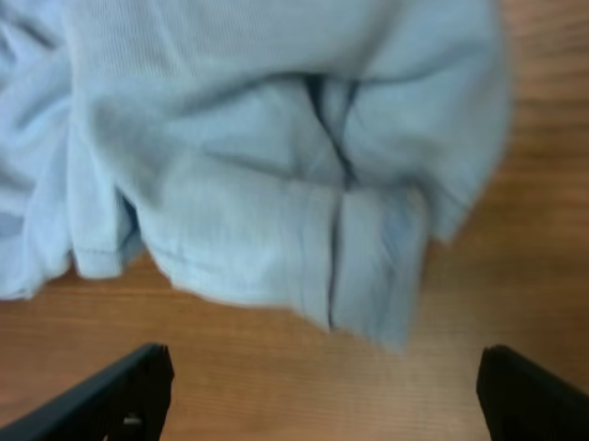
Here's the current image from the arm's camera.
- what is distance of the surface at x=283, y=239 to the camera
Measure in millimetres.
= 129
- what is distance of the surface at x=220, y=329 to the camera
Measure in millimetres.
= 215
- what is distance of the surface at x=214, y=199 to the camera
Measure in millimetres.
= 137
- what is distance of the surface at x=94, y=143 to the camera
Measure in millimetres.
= 139
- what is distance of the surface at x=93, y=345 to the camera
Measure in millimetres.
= 255
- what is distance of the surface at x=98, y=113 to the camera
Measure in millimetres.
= 136
